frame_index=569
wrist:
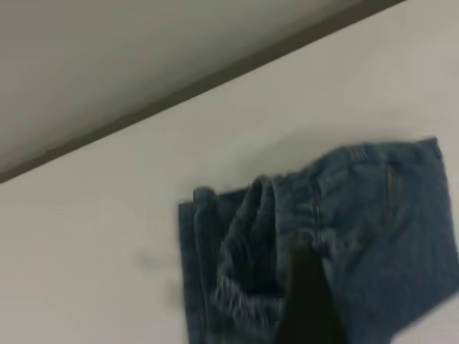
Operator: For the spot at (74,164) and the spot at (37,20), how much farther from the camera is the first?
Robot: 7.6 cm
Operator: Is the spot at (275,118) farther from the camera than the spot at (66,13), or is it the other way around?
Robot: The spot at (275,118)
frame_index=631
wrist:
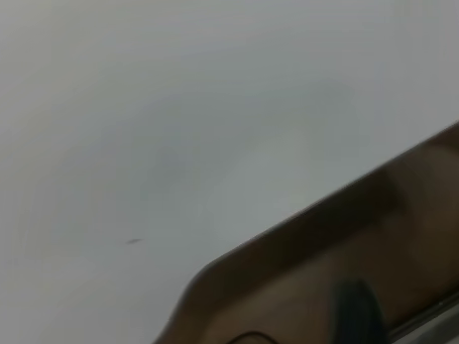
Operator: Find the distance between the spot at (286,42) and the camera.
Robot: 40.5 cm
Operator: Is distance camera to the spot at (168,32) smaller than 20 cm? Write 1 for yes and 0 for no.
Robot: 0
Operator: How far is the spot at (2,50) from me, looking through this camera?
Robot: 39.3 cm
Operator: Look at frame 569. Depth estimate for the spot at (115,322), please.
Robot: 43.6 cm
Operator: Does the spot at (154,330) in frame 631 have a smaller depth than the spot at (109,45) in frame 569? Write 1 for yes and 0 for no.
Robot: 1
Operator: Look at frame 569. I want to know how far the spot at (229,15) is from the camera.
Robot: 51.1 cm
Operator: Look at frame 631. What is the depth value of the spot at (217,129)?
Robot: 38.2 cm
